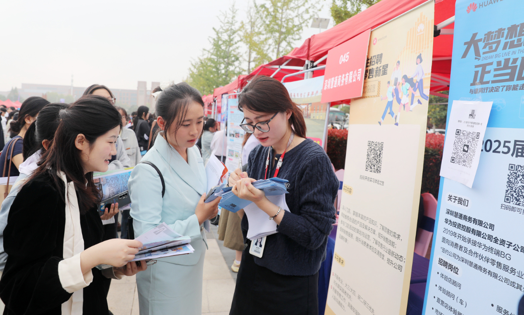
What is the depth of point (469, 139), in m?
1.17
